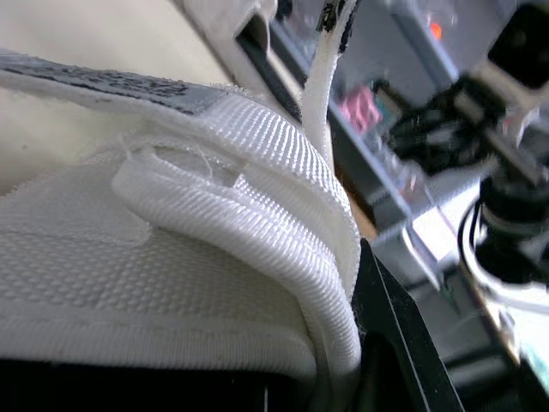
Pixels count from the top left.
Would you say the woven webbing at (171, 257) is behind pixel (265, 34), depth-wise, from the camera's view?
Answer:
no
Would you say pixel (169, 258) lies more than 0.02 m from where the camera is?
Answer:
yes
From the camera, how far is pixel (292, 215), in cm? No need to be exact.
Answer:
around 6 cm
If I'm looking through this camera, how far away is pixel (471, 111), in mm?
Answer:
around 196 mm
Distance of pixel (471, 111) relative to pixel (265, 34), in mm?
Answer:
around 282 mm
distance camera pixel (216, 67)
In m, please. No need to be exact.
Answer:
around 0.33 m
